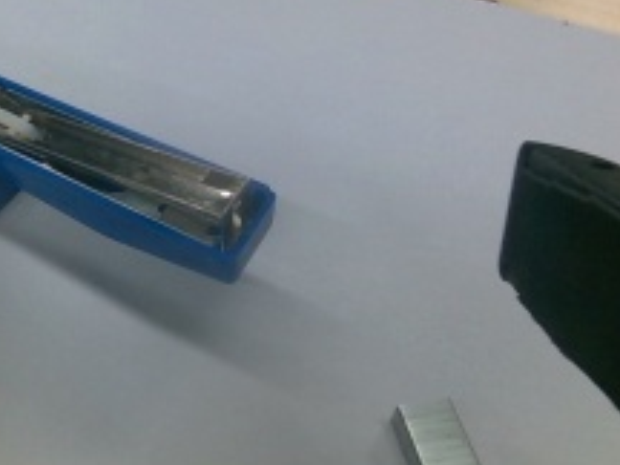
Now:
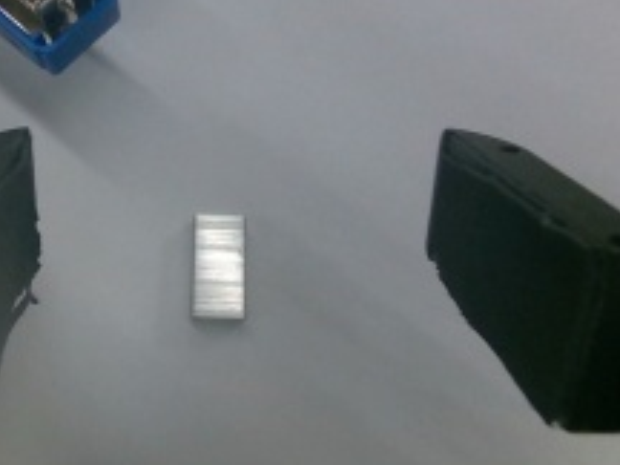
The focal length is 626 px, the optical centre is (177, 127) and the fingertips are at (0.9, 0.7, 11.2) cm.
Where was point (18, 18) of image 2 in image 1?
[190, 231]
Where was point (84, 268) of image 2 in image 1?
out of view
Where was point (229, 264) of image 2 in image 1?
[457, 451]
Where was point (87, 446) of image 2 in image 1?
out of view
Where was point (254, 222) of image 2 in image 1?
[459, 402]
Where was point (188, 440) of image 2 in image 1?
out of view
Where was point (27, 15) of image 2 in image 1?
[202, 226]
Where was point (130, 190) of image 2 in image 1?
[316, 399]
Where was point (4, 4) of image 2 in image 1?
[172, 220]
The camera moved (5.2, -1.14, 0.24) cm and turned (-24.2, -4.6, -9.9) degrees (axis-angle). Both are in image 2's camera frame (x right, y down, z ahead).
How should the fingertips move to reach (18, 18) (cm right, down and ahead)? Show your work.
Match in image 1: (190, 231)
Lens distortion: small
Without the rotation = (190, 231) rotated by (24.2, 4.6, 9.9) degrees = (247, -32)
Disparity in x = 247 − 18 = 229 px
Pixels from centre = 247 − 177 = 70 px
Depth = (focal length × move right − pixels from centre × move ahead) / disparity = (626 × 5.2 − 70 × 0.24) / 229 = (3255.2 − 16.8) / 229 = 3238.4 / 229 = 14.1 cm
Right of the camera = (x − centre x) × depth / focal length = (18 − 177) × 14.1 / 626 = -3.6 cm
Down from the camera = (y − centre y) × depth / focal length = (18 − 127) × 14.1 / 626 = -2.5 cm
Offset = (right, down, depth) − fingertips = (-3.6, -2.5, 14.1) − (0.9, 0.7, 11.2) = (-4.5, -3.2, 2.9) cm
If I closed now, would that point be between the fingertips? no
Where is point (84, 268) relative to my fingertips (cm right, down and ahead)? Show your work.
Match in image 1: out of view, so can't triangulate
Depth by eye ≈ 15.4 cm
Right of the camera = (x − centre x) × depth / focal length = (84 − 177) × 15.4 / 626 = -2.3 cm
Down from the camera = (y − centre y) × depth / focal length = (268 − 127) × 15.4 / 626 = 3.5 cm
Offset = (right, down, depth) − fingertips = (-2.3, 3.5, 15.4) − (0.9, 0.7, 11.2) = (-3.2, 2.8, 4.2) cm
If I closed now, would that point be between the fingertips? no
